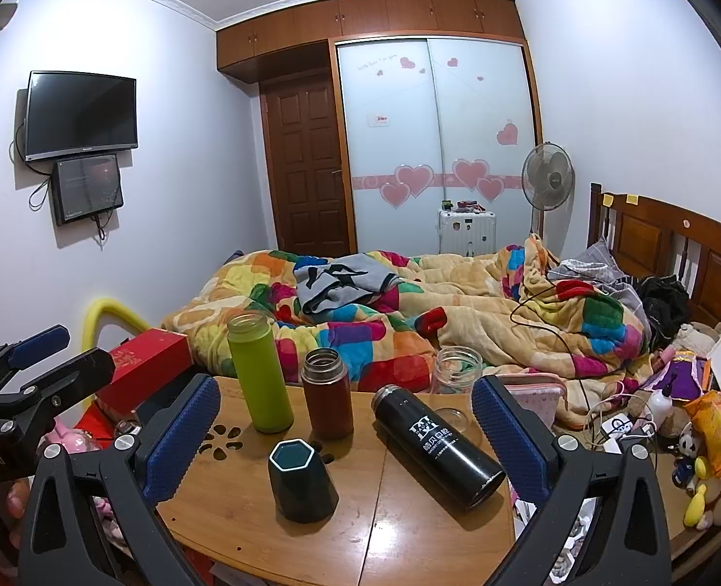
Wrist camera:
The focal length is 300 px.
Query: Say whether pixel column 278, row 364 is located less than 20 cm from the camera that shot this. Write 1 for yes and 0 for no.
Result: 0
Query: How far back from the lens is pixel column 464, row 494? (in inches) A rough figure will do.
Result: roughly 10 in
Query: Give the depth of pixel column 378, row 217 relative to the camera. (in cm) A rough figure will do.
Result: roughly 229 cm
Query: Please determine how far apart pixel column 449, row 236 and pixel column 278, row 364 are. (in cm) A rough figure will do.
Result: roughly 163 cm
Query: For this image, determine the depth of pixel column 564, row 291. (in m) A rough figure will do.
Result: roughly 0.71 m
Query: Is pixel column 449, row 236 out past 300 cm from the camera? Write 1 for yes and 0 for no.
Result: 0
